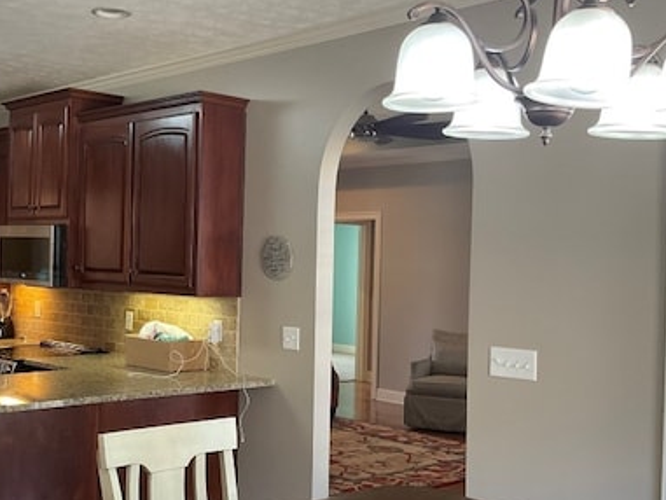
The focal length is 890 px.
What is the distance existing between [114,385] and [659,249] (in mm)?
2431

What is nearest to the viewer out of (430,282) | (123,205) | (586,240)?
(586,240)

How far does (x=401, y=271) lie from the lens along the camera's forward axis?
959cm

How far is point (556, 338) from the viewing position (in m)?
3.50

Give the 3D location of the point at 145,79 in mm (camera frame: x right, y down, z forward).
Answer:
(-1120, -1018, 5304)

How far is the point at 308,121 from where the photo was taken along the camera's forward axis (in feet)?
14.5

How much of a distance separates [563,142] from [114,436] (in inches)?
81.7

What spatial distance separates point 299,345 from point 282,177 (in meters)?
0.85

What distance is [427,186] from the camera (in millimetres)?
9405

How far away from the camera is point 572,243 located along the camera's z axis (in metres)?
3.47

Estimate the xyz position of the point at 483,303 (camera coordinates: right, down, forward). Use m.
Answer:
(0.61, 0.22, 3.72)

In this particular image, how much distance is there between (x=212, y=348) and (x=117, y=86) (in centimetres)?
183

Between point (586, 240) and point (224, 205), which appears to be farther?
point (224, 205)

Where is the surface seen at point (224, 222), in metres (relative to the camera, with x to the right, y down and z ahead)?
(-0.57, -0.14, 4.62)

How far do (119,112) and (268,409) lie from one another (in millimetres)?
1828

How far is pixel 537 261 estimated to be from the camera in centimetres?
356

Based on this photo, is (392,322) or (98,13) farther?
(392,322)

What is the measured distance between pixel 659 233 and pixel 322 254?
1.66m

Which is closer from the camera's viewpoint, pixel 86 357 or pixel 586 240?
pixel 586 240

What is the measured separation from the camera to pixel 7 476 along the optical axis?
3.70 metres

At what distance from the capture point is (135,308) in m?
5.41

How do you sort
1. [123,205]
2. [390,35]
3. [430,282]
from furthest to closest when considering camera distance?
[430,282]
[123,205]
[390,35]

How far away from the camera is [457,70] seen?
1.68 metres
